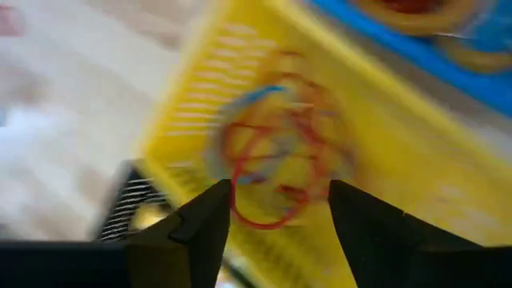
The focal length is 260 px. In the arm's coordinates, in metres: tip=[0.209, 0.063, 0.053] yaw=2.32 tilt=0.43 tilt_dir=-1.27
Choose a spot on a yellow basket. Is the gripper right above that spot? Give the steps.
Yellow basket: pixel (430, 172)
Going straight down, the gripper lands at: (310, 158)
Error right in the picture: about 0.066 m
Error up in the picture: about -0.003 m
Picture right, in the arm's axes = (cos(yaw), sin(yaw)) = (cos(2.32), sin(2.32)) = (-0.681, 0.732)
Picture up, in the arm's axes = (-sin(yaw), cos(yaw)) = (-0.732, -0.681)
Move = error right * picture right + error up * picture up = 0.066 * (-0.681, 0.732) + (-0.003) * (-0.732, -0.681) = (-0.043, 0.050) m
Target = tip + move = (0.209, 0.063) + (-0.043, 0.050) = (0.166, 0.113) m
Distance to move = sqrt((-0.043)^2 + 0.050^2) = 0.066 m
Lined up (within 0.02 m)? 0.066 >= 0.02, so no
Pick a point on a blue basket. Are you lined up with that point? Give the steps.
Blue basket: pixel (488, 87)
Going straight down, the gripper lands at: (310, 158)
Error right in the picture: about 0.083 m
Error up in the picture: about 0.042 m
Picture right, in the arm's axes = (cos(yaw), sin(yaw)) = (cos(2.32), sin(2.32)) = (-0.681, 0.732)
Picture up, in the arm's axes = (-sin(yaw), cos(yaw)) = (-0.732, -0.681)
Move = error right * picture right + error up * picture up = 0.083 * (-0.681, 0.732) + 0.042 * (-0.732, -0.681) = (-0.087, 0.032) m
Target = tip + move = (0.209, 0.063) + (-0.087, 0.032) = (0.122, 0.095) m
Distance to move = sqrt((-0.087)^2 + 0.032^2) = 0.093 m
Lined up (within 0.02 m)? 0.093 >= 0.02, so no
